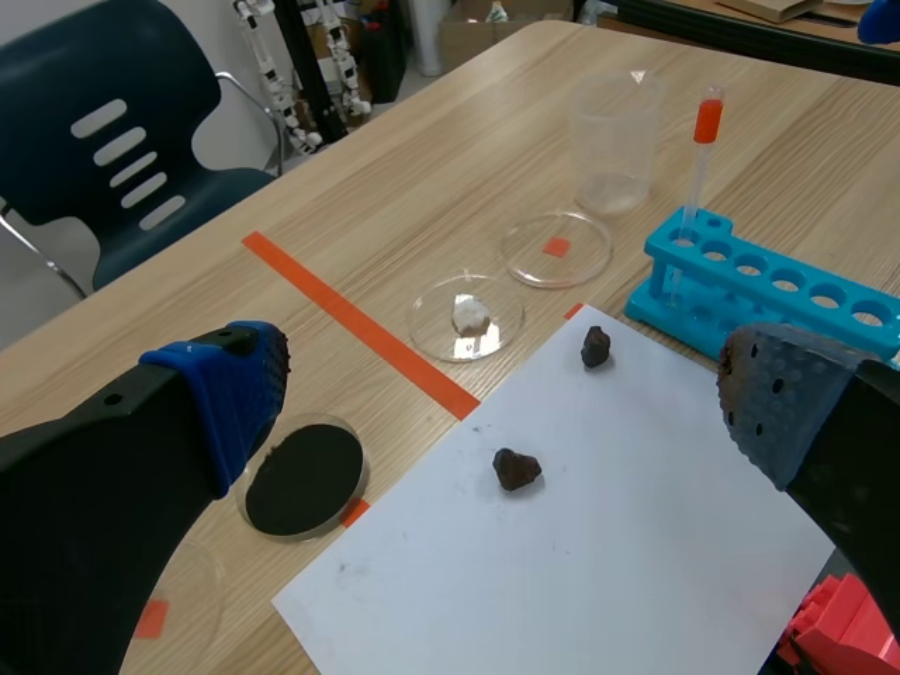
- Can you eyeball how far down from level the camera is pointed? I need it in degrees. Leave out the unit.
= 48
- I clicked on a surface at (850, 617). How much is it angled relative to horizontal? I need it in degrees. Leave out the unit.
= 30
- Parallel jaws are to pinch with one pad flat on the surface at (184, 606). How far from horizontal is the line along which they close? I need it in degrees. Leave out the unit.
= 90
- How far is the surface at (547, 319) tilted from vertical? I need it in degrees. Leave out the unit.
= 90
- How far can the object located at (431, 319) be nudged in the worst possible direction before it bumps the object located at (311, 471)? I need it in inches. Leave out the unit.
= 3
